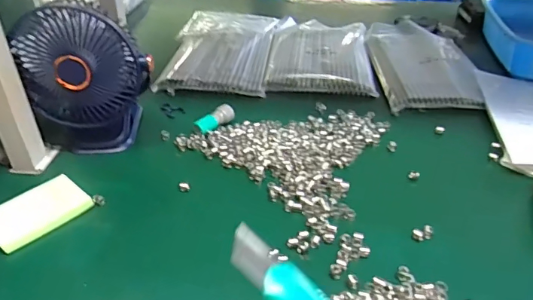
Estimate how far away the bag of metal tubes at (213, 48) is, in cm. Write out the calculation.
Endpoints: (150, 89), (294, 22)
Actual size: about 30.3 cm
Size in the image = sqrt((294 - 150)^2 + (89 - 22)^2) = 159 px
Focal length: about 440 px
Distance = focal length * actual size / size in the image = 440 * 30.3 / 159 = 83.8 cm
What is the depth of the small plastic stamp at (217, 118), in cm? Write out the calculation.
Endpoints: (199, 130), (233, 108)
Actual size: about 5.6 cm
Size in the image = sqrt((233 - 199)^2 + (130 - 108)^2) = 40 px
Distance = focal length * actual size / size in the image = 440 * 5.6 / 40 = 61.6 cm
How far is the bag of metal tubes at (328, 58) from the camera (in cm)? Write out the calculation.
Endpoints: (264, 79), (375, 86)
Actual size: about 21.2 cm
Size in the image = sqrt((375 - 264)^2 + (86 - 79)^2) = 111 px
Distance = focal length * actual size / size in the image = 440 * 21.2 / 111 = 84.0 cm
